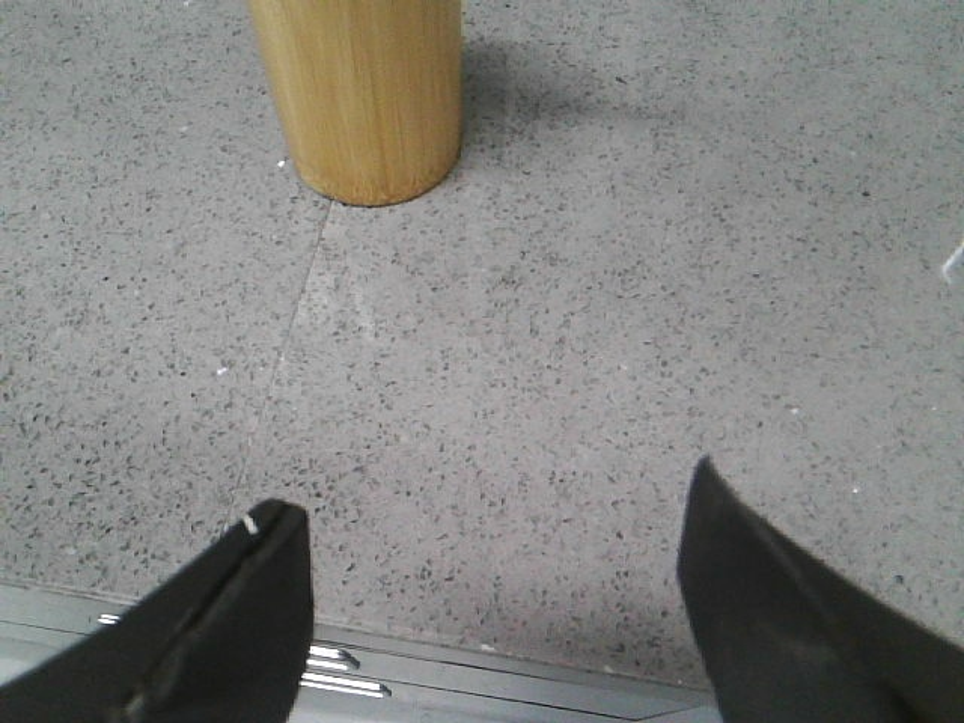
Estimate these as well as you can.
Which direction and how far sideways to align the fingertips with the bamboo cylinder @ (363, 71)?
1.8 inches left.
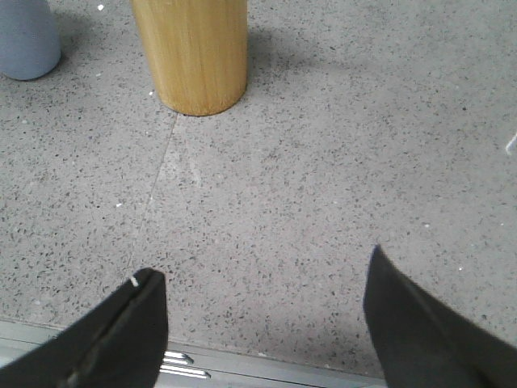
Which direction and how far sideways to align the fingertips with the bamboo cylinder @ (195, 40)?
1.8 inches left.
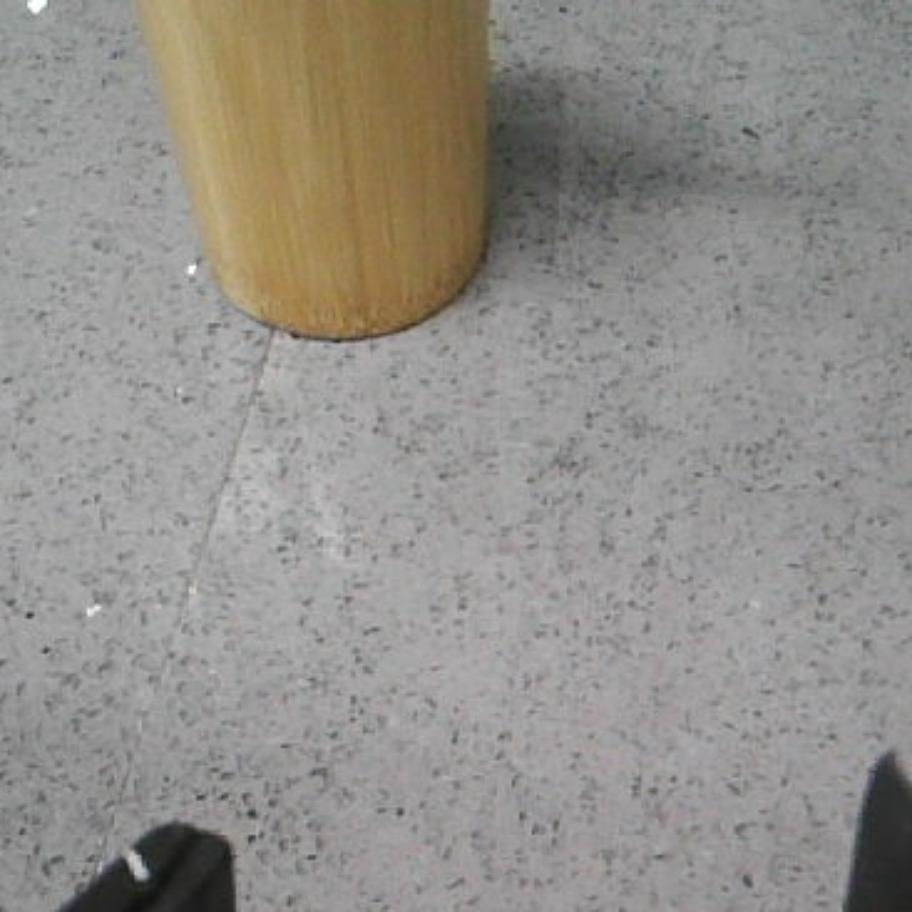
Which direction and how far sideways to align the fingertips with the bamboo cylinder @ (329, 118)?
1.8 inches left.
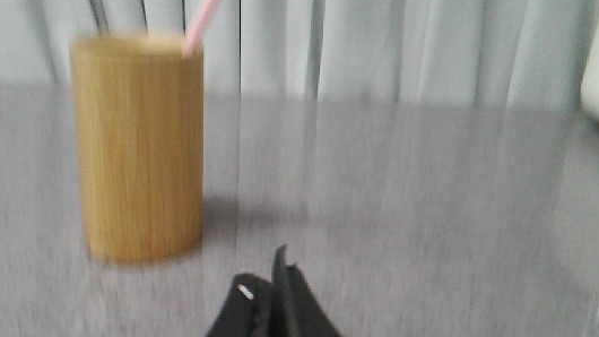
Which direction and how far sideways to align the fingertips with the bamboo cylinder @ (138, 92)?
2.9 inches left.
